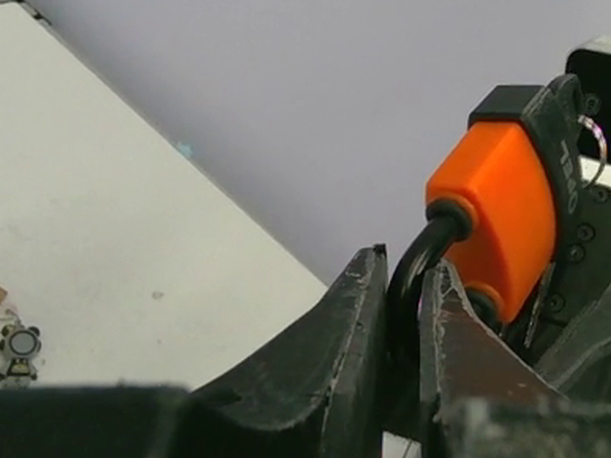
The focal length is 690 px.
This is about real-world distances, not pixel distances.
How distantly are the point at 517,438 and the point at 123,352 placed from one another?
2.235 feet

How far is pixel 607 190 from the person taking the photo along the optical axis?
8.44 inches

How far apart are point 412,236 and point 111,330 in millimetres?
366

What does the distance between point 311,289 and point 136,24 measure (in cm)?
39.6

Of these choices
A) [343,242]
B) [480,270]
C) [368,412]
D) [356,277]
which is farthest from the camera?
[343,242]

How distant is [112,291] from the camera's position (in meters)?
0.715

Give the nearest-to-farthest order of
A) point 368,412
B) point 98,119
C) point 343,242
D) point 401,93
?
point 368,412 < point 401,93 < point 98,119 < point 343,242

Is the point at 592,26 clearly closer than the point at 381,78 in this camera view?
Yes

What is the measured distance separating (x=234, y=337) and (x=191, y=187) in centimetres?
20.2

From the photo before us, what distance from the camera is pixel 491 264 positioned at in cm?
15.3

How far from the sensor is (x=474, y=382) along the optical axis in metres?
0.078

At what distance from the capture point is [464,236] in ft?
0.484

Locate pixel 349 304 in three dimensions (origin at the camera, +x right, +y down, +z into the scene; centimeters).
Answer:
(0.7, 1.2, 11.1)

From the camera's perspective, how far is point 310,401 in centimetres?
7.3

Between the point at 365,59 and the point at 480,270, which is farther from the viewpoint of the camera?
the point at 365,59

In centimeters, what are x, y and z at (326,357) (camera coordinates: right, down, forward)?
(0.3, 1.7, 9.0)

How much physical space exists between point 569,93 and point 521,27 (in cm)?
53.8

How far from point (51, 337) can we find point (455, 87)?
1.539ft

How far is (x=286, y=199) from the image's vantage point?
91.1cm

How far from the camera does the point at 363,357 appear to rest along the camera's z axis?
0.300 ft

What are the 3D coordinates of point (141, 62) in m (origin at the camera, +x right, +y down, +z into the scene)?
(-0.205, -0.214, 0.911)

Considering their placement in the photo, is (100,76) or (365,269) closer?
(365,269)

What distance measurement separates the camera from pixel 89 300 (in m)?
0.695
